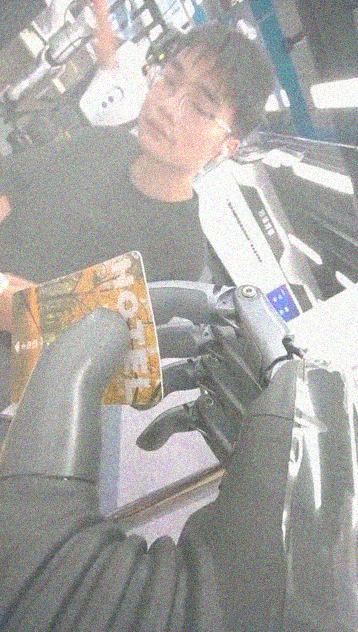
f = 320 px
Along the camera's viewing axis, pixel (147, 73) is 1.59 m out.
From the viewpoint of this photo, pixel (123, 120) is 1.64 m away.
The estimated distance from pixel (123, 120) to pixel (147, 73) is 0.25 m.
